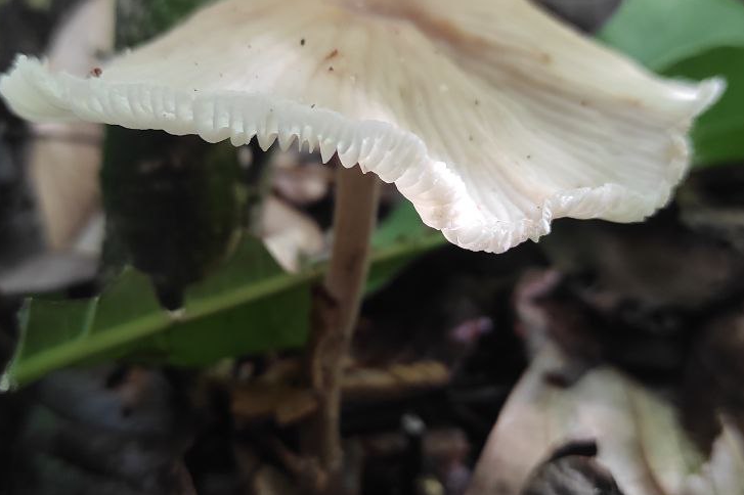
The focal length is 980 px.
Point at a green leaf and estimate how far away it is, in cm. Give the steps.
Location: (201, 317)
Opposite edges: (4, 371), (440, 242)
Span in pixels = √((440 − 4)² + (371 − 242)²) = 455 px
Real span ≈ 5.4 cm
Depth = focal length × real span ÷ span in pixels = 980 × 5.4 ÷ 455 = 11.6 cm
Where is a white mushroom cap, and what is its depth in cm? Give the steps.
Location: (409, 99)
Opposite edges: (22, 57), (687, 141)
Span in pixels = √((687 − 22)² + (141 − 57)²) = 670 px
Real span ≈ 7.1 cm
Depth = focal length × real span ÷ span in pixels = 980 × 7.1 ÷ 670 = 10.4 cm
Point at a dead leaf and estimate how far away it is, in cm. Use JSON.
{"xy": [73, 142], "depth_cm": 15.3}
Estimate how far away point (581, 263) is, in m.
0.143
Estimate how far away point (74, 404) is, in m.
0.113
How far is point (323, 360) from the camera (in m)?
0.116
